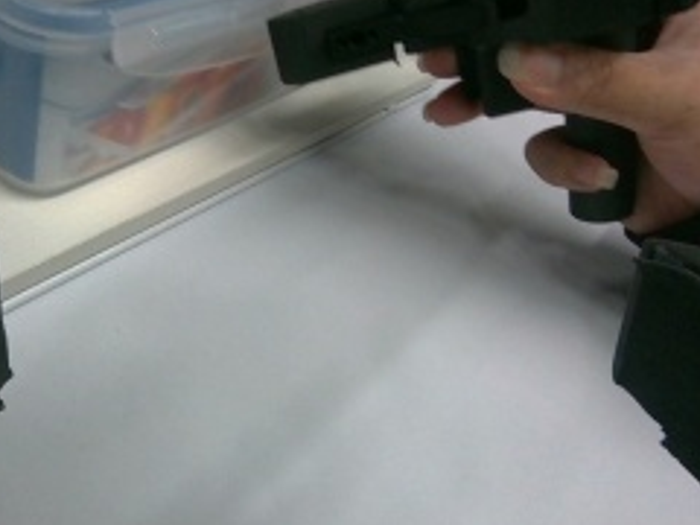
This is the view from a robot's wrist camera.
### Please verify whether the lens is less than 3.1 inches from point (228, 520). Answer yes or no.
No.

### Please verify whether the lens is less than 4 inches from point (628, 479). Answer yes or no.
No.

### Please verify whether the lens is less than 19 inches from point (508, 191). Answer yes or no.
Yes.

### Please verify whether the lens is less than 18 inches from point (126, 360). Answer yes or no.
Yes.

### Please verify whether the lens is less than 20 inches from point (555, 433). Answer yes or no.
Yes.

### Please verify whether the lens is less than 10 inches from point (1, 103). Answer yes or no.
Yes.

